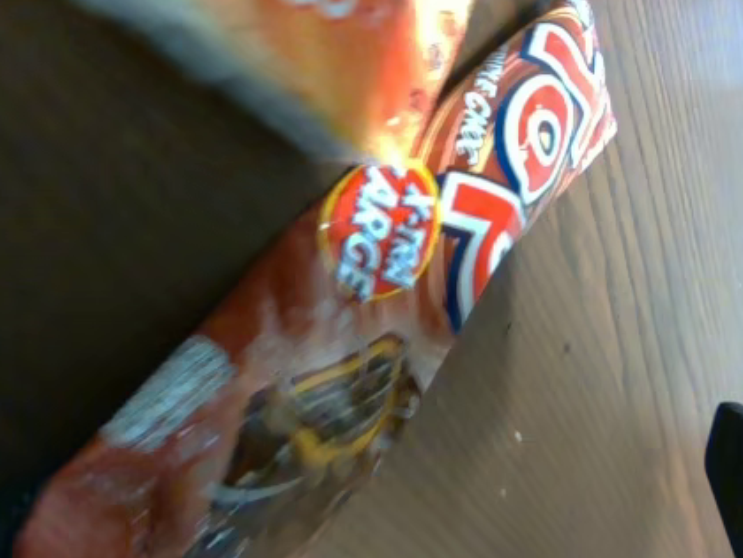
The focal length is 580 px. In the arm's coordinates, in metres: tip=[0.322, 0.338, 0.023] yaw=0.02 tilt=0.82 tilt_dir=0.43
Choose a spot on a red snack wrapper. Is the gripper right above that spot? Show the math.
Red snack wrapper: at (209, 479)
Going straight down, the gripper lands at: (371, 449)
Gap right in the picture ≈ -0.029 m
Gap up in the picture ≈ 0.006 m, ignoring height (the point only appears below the landing spot because of the viewpoint)
Picture right, in the arm's axes = (cos(yaw), sin(yaw)) = (cos(0.02), sin(0.02)) = (1.000, 0.020)
Picture up, in the arm's axes = (-sin(yaw), cos(yaw)) = (-0.020, 1.000)
Move = gap right · picture right + gap up · picture up = -0.029 · (1.000, 0.020) + 0.006 · (-0.020, 1.000) = (-0.029, 0.005) m
New position = tip + move = (0.322, 0.338) + (-0.029, 0.005) = (0.293, 0.343) m
Distance to move = √((-0.029)² + 0.005²) = 0.029 m
Lined up (within 0.02 m)? 0.029 ≥ 0.02, so no
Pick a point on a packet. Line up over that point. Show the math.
Packet: at (315, 23)
Going straight down, the gripper lands at: (371, 449)
Gap right in the picture ≈ -0.012 m
Gap up in the picture ≈ 0.068 m
Picture right, in the arm's axes = (cos(yaw), sin(yaw)) = (cos(0.02), sin(0.02)) = (1.000, 0.020)
Picture up, in the arm's axes = (-sin(yaw), cos(yaw)) = (-0.020, 1.000)
Move = gap right · picture right + gap up · picture up = -0.012 · (1.000, 0.020) + 0.068 · (-0.020, 1.000) = (-0.013, 0.068) m
New position = tip + move = (0.322, 0.338) + (-0.013, 0.068) = (0.309, 0.406) m
Distance to move = √((-0.013)² + 0.068²) = 0.069 m
Already lined up (within 0.02 m)? 0.069 ≥ 0.02, so no
